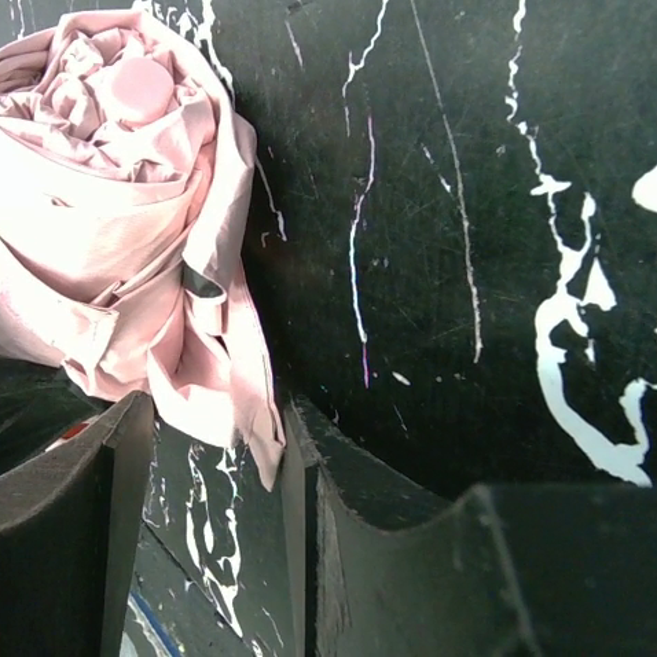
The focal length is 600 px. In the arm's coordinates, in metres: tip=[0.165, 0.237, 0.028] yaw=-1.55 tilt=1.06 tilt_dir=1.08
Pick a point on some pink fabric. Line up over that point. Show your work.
Pink fabric: at (112, 197)
Where the gripper would land: (240, 394)
Offset right in the picture ≈ -0.012 m
Offset up in the picture ≈ 0.051 m
Picture right, in the arm's axes = (cos(yaw), sin(yaw)) = (cos(-1.55), sin(-1.55)) = (0.021, -1.000)
Picture up, in the arm's axes = (-sin(yaw), cos(yaw)) = (1.000, 0.021)
Move = offset right × picture right + offset up × picture up = -0.012 × (0.021, -1.000) + 0.051 × (1.000, 0.021) = (0.051, 0.013) m
Goal = tip + move = (0.165, 0.237) + (0.051, 0.013) = (0.216, 0.250) m
Length of the move = √(0.051² + 0.013²) = 0.053 m
Already lined up (within 0.02 m)? 0.053 ≥ 0.02, so no
